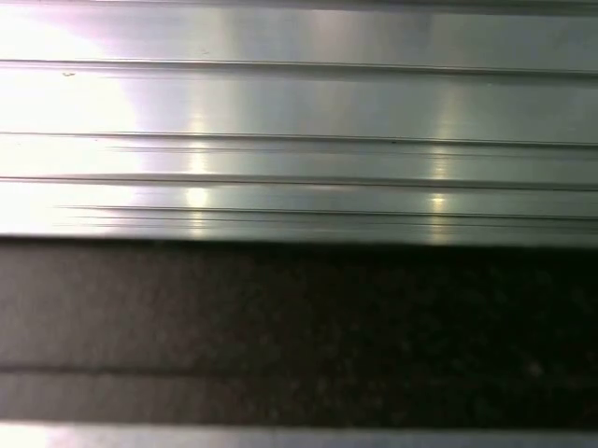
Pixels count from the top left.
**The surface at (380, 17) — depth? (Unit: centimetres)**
The camera is 19.7 cm from the surface at (380, 17).

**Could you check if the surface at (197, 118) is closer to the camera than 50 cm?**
yes

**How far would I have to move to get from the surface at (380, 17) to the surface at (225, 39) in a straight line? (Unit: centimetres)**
~8.4 cm

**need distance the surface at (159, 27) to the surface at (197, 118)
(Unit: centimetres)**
It comes to 5.2 cm.

